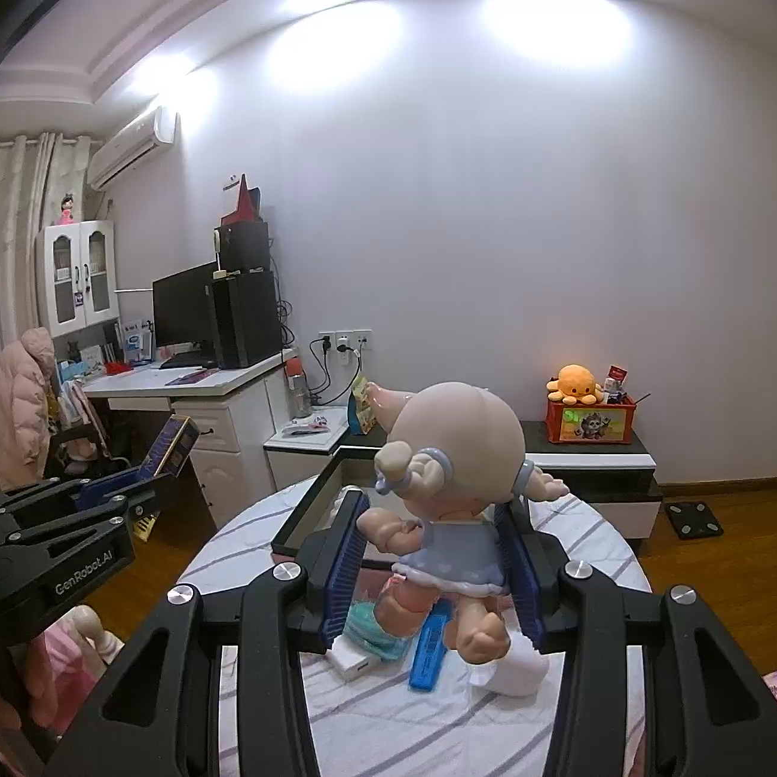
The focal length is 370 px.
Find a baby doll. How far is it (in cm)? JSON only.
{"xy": [452, 457], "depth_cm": 8.6}
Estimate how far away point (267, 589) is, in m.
0.068
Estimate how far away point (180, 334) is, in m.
1.479
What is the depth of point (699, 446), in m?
1.398
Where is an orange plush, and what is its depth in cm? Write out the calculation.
Location: (574, 387)
Edges: (574, 364), (574, 404)
Span in pixels = 404 - 364 = 40 px
Actual span ~ 14.1 cm
Depth = focal length * actual span / span in pixels = 370 * 14.1 / 40 = 130.4 cm
